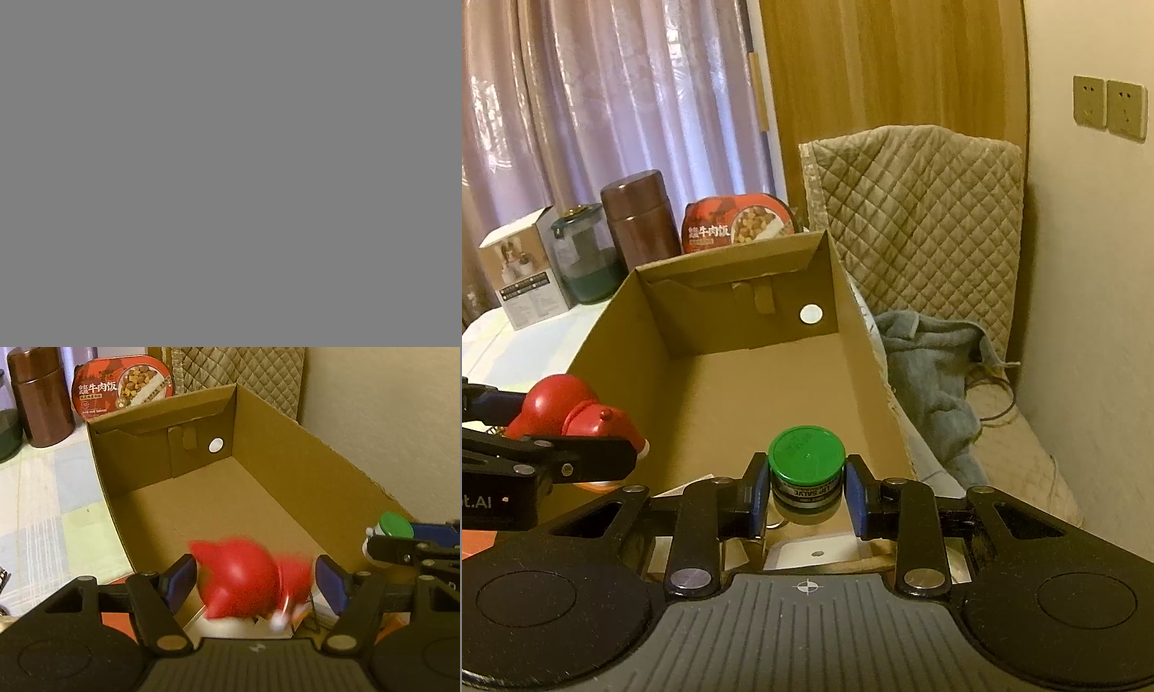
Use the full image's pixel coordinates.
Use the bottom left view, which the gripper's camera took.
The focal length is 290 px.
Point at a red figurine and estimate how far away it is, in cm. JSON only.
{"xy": [243, 584], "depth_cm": 12.3}
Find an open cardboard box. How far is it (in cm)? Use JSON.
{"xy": [342, 460], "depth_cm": 28.3}
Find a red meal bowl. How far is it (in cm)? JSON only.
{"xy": [123, 385], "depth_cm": 48.4}
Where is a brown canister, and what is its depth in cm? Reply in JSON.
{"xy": [42, 392], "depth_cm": 39.0}
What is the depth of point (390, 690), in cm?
4.2
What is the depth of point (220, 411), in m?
0.39
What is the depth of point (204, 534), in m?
0.36
